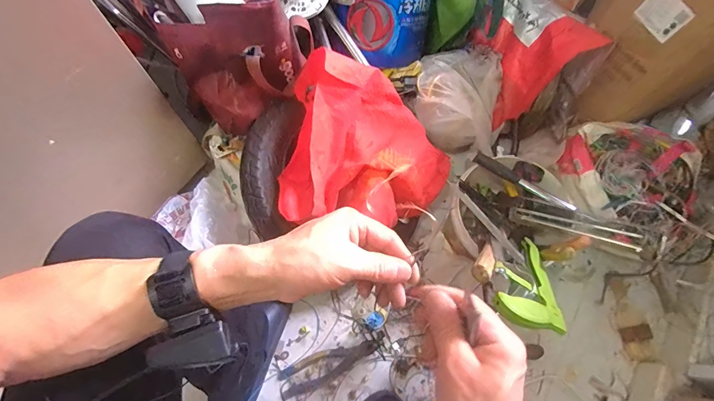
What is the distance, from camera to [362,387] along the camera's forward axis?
28.34 inches

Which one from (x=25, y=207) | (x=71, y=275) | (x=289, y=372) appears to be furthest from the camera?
(x=289, y=372)

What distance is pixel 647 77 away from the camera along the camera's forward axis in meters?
0.691

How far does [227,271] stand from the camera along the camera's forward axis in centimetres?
29.2

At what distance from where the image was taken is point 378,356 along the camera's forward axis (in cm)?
73.9

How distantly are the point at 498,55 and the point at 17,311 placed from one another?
895mm

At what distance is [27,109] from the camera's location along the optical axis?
49.6cm

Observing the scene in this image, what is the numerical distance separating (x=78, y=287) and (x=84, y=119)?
1.331 ft

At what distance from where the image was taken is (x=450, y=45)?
853mm

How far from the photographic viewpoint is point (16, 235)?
0.606 metres

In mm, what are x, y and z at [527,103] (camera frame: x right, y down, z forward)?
(367, -208, 773)

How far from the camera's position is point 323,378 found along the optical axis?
720mm

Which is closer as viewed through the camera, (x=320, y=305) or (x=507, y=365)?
(x=507, y=365)

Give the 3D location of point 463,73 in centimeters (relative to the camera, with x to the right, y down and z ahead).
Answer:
(24.1, -28.6, 81.1)

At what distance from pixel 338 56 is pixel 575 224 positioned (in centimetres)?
53.9

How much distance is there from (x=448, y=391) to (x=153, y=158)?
0.696 meters

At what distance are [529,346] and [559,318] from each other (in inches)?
11.05

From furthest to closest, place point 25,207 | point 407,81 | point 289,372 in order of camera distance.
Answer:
1. point 407,81
2. point 289,372
3. point 25,207

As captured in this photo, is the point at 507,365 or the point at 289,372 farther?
the point at 289,372

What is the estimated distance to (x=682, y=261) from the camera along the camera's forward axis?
0.709m

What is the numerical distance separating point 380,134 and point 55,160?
54.2 centimetres

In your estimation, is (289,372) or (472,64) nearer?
(289,372)

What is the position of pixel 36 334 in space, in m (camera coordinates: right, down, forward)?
(-0.242, 0.101, 0.272)
